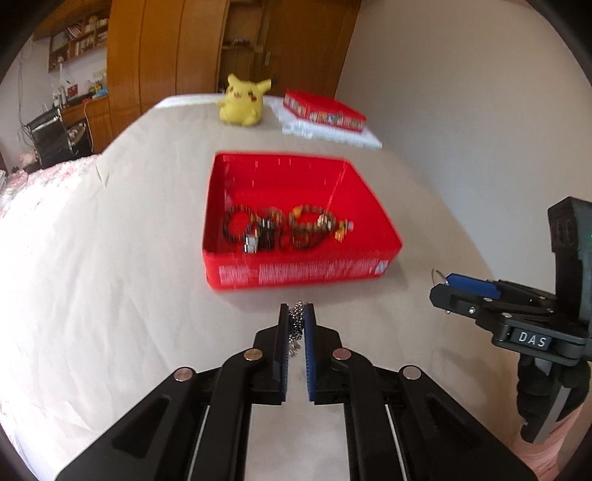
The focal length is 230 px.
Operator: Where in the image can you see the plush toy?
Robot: (242, 99)
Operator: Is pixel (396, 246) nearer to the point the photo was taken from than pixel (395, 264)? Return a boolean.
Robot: true
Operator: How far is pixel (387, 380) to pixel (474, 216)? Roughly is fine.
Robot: 119 cm
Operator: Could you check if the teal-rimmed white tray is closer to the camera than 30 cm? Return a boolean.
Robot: teal-rimmed white tray not visible
